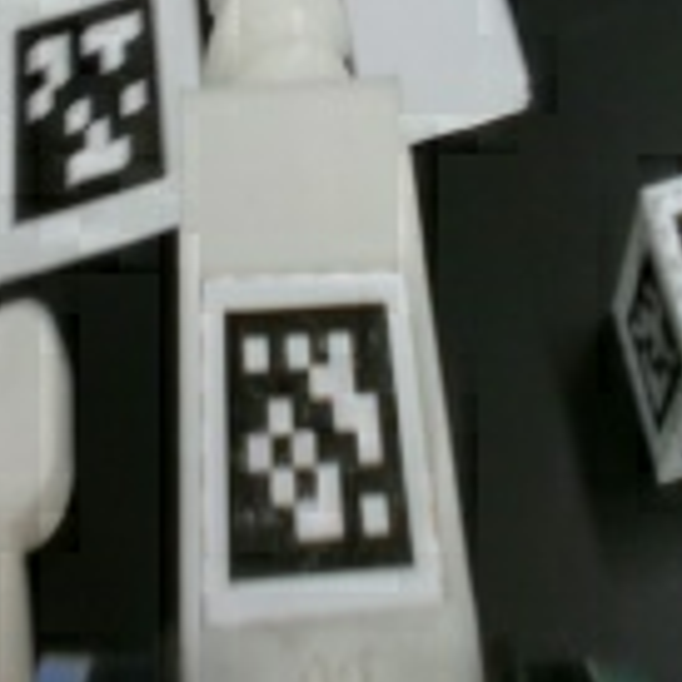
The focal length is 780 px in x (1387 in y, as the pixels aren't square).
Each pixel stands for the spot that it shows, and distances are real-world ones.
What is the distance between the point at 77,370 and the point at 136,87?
60 mm

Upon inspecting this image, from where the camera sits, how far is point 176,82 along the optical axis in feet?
0.81

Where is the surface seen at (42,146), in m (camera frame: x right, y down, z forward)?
(-0.095, -0.035, 0.243)

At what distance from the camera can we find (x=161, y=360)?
0.22 meters

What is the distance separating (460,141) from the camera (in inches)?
9.32

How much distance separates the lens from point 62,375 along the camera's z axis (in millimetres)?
200

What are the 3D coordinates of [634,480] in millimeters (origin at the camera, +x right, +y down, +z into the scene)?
(73, 19, 203)

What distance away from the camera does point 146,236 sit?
0.758 ft

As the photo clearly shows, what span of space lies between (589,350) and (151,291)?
0.12 meters

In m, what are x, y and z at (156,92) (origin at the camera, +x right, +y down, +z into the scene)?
(-0.059, -0.045, 0.247)

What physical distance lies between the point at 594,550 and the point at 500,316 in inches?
1.67

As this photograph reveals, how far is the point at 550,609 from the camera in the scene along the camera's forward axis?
19.4cm

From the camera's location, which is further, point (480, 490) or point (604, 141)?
point (604, 141)

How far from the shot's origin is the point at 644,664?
19.0cm

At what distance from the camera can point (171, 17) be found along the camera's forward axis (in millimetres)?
257

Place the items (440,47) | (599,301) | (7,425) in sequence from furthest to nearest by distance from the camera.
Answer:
(440,47), (599,301), (7,425)

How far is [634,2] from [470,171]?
0.06 metres

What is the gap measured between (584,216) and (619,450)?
41 mm

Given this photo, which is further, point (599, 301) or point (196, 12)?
point (196, 12)

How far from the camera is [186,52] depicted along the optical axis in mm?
252

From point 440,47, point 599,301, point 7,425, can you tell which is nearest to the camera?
point 7,425

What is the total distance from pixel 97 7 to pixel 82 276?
0.06 metres

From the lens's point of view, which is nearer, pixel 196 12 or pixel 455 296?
pixel 455 296
